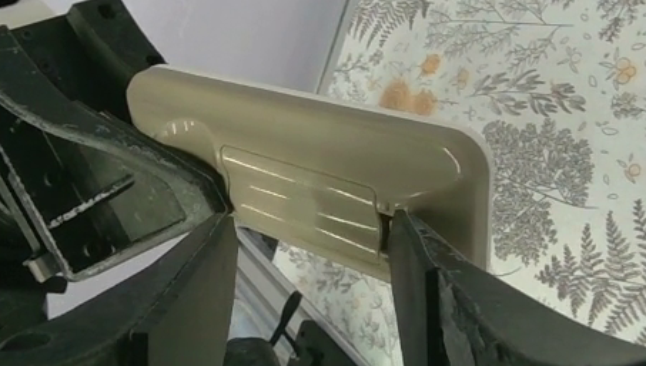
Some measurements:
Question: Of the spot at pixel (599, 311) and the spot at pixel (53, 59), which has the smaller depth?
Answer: Should be the spot at pixel (53, 59).

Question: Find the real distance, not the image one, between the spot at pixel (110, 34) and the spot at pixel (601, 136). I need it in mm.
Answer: The distance is about 318 mm.

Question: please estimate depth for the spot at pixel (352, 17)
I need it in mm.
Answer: It's about 673 mm away.

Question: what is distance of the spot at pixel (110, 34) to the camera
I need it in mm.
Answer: It's roughly 247 mm from the lens.

